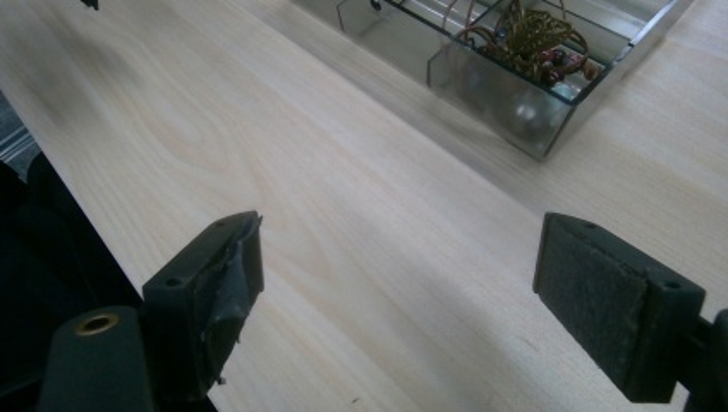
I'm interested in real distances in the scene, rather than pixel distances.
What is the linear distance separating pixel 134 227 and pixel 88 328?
13.0 cm

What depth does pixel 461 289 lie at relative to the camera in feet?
0.472

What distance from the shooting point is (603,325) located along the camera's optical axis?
7.4cm

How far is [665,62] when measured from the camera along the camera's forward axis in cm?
17.7

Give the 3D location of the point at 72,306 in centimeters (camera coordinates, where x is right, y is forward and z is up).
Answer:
(-16.6, 21.2, -5.8)

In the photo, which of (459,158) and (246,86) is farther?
(246,86)

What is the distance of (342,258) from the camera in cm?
15.5

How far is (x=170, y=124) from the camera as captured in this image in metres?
0.198

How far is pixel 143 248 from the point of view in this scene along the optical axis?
0.169 m

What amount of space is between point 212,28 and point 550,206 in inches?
8.48

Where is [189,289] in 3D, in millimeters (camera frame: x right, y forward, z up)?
(-30, 64, -14)

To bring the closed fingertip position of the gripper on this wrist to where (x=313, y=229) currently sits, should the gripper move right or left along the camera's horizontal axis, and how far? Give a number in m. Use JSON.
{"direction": "left", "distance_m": 0.030}

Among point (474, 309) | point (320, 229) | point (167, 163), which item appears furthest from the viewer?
point (167, 163)

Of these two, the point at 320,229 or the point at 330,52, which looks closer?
the point at 320,229

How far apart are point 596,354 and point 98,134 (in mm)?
240

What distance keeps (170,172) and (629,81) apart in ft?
0.738

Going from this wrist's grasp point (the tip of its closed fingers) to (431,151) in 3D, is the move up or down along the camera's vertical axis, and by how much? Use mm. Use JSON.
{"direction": "up", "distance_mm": 31}

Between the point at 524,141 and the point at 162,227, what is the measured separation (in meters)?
0.166

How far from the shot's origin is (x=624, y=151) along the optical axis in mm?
160

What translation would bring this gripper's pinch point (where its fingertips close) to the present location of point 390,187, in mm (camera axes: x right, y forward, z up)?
(3, 53, 14)

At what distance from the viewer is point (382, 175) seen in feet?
0.554

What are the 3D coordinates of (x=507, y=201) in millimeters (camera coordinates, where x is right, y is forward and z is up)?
(60, 157, 2)

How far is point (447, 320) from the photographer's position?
0.459 feet

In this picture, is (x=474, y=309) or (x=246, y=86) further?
(x=246, y=86)

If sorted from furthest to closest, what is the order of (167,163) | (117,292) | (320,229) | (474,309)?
(117,292), (167,163), (320,229), (474,309)

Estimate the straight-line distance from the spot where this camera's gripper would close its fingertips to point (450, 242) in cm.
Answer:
4.9
